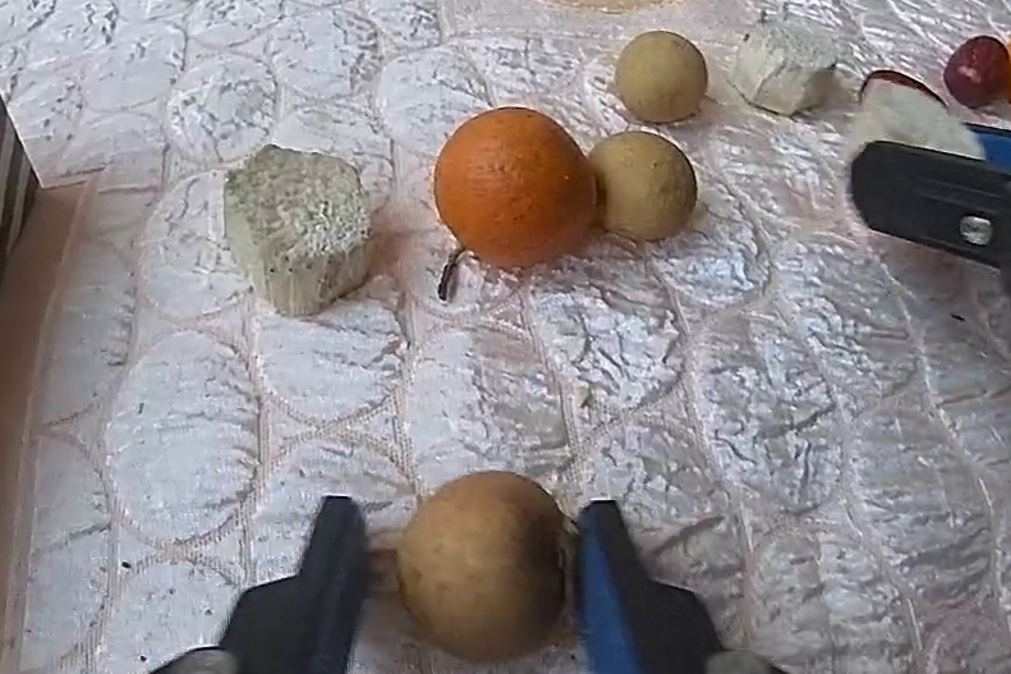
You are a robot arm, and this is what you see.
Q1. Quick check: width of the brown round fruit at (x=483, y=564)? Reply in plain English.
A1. Somewhere near 2.6 centimetres.

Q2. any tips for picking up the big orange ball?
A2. grip it gently around its middle and watch it doesn't roll away or bump its neighbour.

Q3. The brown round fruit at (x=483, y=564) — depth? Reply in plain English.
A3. Approximately 10.7 centimetres.

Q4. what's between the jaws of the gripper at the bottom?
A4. a round brown ball-like thing

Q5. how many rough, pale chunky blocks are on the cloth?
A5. there are two of them.

